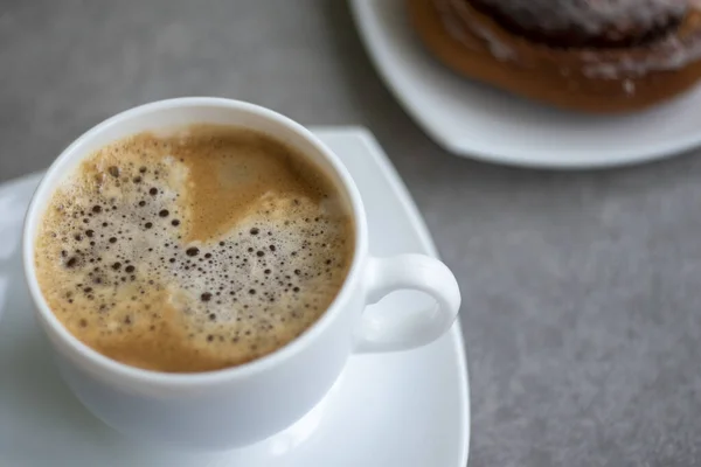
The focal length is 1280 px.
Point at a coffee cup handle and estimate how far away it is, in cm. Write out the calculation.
Pixel: (407, 319)
Endpoints: (362, 352), (443, 264)
Size in the image = √((443 - 362)² + (352 - 264)²) = 120 px
Physical size ≈ 2.9 cm
Depth = focal length × physical size / size in the image = 1280 × 2.9 / 120 = 30.9 cm
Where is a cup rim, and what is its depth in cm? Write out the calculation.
Pixel: (200, 375)
Endpoints: (25, 267), (366, 232)
Size in the image = √((366 - 25)² + (267 - 232)²) = 343 px
Physical size ≈ 7.9 cm
Depth = focal length × physical size / size in the image = 1280 × 7.9 / 343 = 29.5 cm
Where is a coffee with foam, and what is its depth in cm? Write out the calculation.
Pixel: (194, 249)
Endpoints: (37, 265), (353, 230)
Size in the image = √((353 - 37)² + (265 - 230)²) = 318 px
Physical size ≈ 7.9 cm
Depth = focal length × physical size / size in the image = 1280 × 7.9 / 318 = 31.8 cm
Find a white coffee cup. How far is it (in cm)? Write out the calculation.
Pixel: (268, 375)
Endpoints: (36, 315), (457, 308)
Size in the image = √((457 - 36)² + (315 - 308)²) = 421 px
Physical size ≈ 10.0 cm
Depth = focal length × physical size / size in the image = 1280 × 10.0 / 421 = 30.4 cm
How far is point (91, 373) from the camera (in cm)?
29.1
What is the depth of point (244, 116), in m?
0.34
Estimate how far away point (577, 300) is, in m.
0.41
